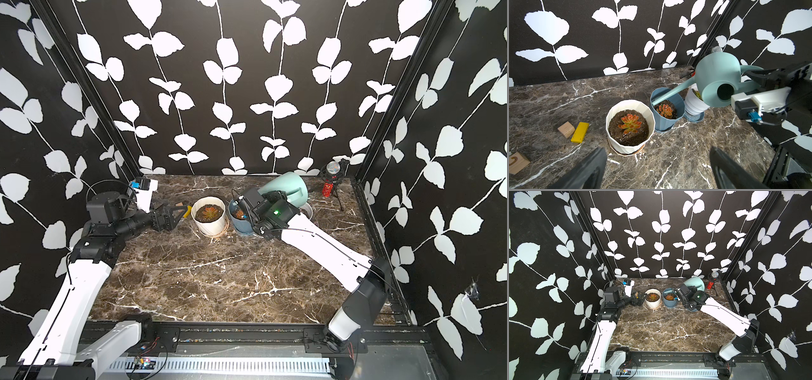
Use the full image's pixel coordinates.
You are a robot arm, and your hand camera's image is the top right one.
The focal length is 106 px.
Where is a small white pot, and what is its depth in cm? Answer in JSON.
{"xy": [694, 104], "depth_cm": 48.7}
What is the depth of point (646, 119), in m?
0.37
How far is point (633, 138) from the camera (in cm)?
31.3
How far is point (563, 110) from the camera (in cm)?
38.0
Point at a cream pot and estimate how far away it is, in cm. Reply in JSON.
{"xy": [624, 147], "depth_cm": 25.6}
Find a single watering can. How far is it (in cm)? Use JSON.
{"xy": [717, 78], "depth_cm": 27.9}
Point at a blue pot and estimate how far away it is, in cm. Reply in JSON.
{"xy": [663, 122], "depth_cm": 36.5}
